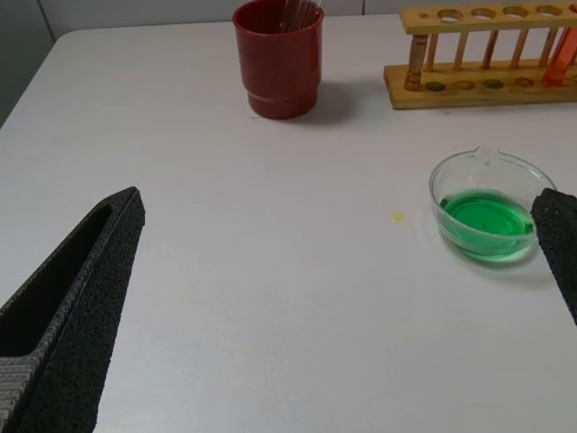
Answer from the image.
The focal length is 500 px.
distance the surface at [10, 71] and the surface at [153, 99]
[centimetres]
31.9
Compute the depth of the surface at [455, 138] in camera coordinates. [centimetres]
45.6
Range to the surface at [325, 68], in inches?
21.7
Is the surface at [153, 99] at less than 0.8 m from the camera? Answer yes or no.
Yes
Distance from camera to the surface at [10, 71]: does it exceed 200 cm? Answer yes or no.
No
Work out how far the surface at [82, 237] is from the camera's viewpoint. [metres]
0.103
